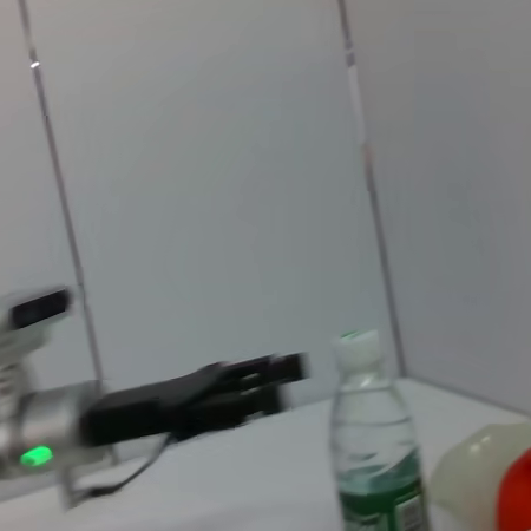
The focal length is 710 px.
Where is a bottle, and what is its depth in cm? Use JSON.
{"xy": [374, 448], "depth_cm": 46.2}
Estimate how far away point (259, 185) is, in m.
0.93
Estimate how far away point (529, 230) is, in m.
0.71
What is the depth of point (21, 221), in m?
0.83
